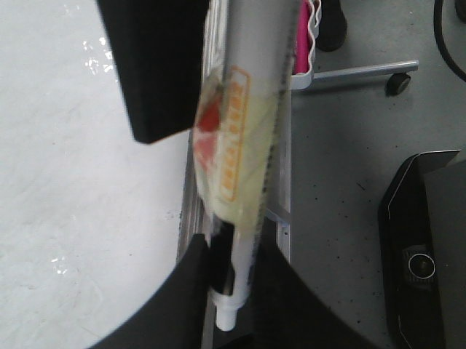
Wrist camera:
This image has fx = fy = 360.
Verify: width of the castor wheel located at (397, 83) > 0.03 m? Yes.
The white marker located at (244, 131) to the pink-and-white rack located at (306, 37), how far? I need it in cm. 33.3 cm.
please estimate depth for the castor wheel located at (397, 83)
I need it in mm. 1033 mm.
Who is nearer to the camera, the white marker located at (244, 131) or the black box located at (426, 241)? The white marker.
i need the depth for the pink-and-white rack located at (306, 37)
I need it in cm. 38.3 cm.
